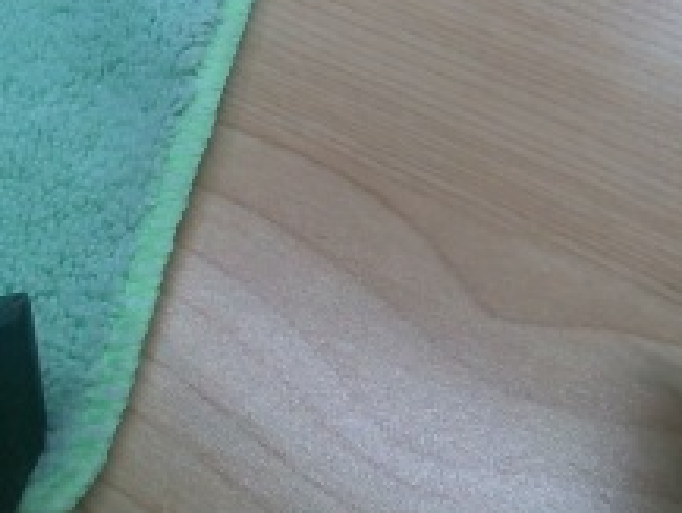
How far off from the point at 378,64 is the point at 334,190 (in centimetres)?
2.9

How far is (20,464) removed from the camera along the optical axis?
78mm

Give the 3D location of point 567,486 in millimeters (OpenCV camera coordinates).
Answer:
(31, 32, 95)

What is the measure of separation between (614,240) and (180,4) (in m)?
0.09

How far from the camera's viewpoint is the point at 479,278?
0.11 metres

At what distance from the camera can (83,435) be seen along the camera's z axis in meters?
0.10

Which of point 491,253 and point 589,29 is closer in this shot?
point 491,253

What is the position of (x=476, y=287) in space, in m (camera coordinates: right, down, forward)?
(0.021, 0.005, 0.109)

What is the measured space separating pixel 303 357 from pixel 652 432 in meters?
0.05

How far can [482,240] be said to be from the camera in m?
0.11

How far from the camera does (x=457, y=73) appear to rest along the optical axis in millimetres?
130

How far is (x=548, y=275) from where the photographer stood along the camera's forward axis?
0.361 feet

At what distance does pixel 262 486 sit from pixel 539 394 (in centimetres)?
4.2

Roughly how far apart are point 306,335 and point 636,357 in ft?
0.16

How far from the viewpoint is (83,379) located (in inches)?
3.91

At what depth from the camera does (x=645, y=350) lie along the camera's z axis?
0.10 m

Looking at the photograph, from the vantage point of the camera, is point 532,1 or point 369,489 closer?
point 369,489

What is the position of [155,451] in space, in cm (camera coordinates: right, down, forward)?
(-2.6, 2.8, 9.5)

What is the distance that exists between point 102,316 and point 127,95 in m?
0.04

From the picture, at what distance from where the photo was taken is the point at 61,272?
0.11 metres

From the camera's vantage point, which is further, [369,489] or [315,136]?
[315,136]
